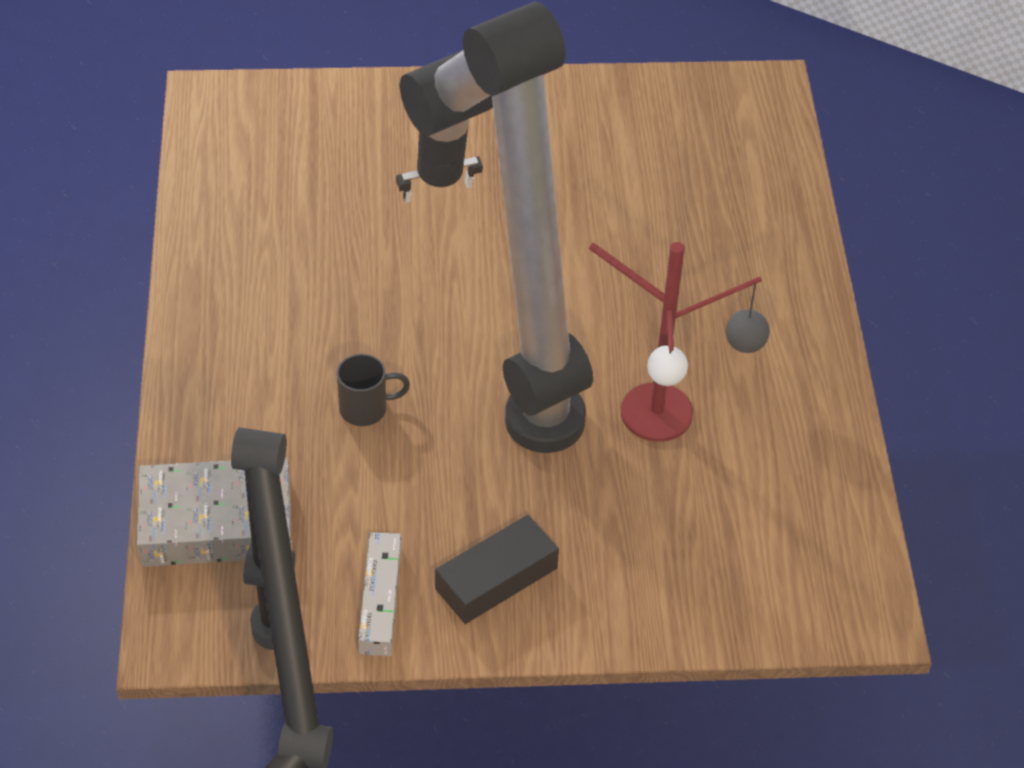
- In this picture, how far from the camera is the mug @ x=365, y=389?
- 3.05 m
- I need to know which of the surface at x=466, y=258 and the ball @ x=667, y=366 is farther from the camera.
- the surface at x=466, y=258
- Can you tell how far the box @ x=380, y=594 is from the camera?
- 2.88 m
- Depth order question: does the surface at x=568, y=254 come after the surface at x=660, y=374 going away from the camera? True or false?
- true
